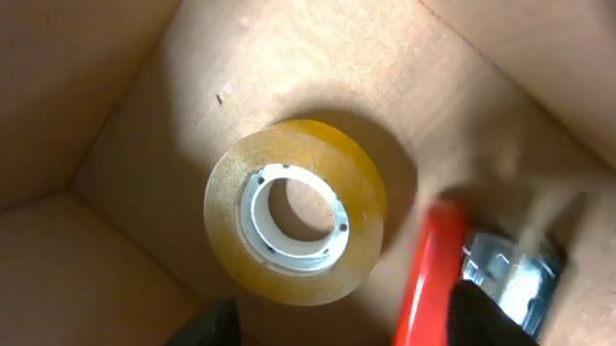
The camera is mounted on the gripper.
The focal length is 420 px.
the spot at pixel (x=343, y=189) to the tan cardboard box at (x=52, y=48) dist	83 millimetres.
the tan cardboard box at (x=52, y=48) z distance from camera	107 millimetres.
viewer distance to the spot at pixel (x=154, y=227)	159 millimetres.
